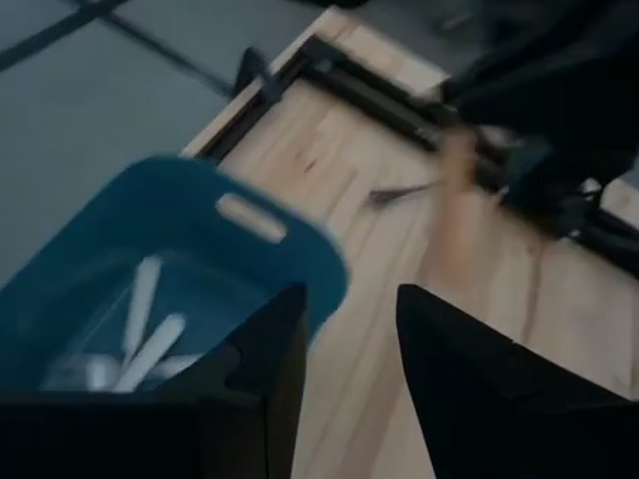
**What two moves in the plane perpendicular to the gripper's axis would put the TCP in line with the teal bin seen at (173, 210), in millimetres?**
left: 134 millimetres, down: 64 millimetres

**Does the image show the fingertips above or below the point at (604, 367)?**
above

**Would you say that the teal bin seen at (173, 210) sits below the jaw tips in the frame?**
no

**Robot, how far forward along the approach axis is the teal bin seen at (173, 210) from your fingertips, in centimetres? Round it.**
28 centimetres

